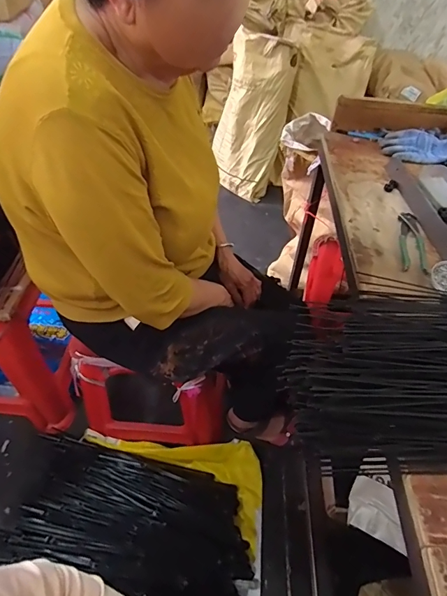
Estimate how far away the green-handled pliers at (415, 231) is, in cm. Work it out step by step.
Opposite edges: (414, 215), (422, 272)
Real size parallel to the image plane ~ 10.7 cm
Size in the image = sqrt((422 - 414)**2 + (272 - 215)**2) = 58 px
Focal length ~ 400 px
Distance from the camera = focal length * real size / size in the image = 400 * 10.7 / 58 = 73.8 cm
